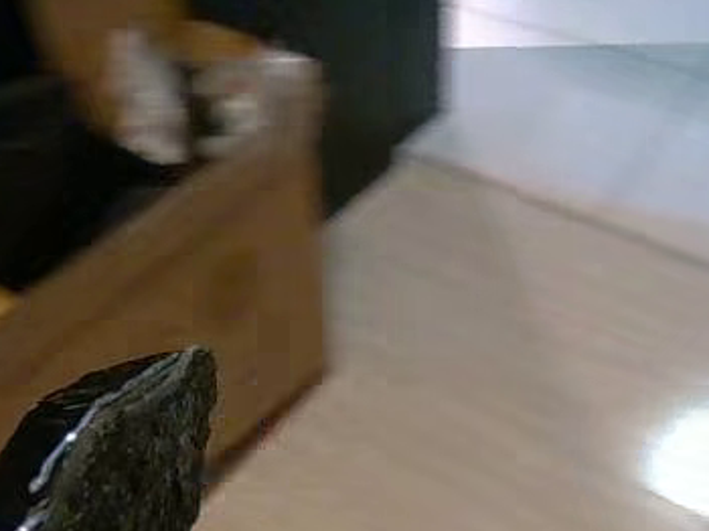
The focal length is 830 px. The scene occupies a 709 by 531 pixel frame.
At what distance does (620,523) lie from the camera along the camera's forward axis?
0.837m

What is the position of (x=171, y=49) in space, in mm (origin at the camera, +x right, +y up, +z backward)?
(-180, 212, -826)

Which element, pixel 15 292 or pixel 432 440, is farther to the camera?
pixel 432 440

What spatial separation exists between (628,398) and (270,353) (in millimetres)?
418

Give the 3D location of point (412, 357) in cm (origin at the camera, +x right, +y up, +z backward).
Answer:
(6.9, -11.1, -98.7)

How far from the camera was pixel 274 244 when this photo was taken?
0.795 meters

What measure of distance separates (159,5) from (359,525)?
556 mm

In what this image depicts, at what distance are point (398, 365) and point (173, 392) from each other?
89.5cm

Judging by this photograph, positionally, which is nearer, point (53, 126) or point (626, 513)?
point (53, 126)

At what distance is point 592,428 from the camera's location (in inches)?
35.82

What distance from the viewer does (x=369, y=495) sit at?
0.870 meters

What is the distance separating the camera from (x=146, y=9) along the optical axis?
0.792 metres

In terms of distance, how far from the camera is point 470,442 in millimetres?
905

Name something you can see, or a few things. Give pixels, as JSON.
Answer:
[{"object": "box", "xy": [124, 331]}]

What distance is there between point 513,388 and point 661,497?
0.200 metres

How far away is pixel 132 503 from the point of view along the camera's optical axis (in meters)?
0.081

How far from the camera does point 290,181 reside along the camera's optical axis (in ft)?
2.561
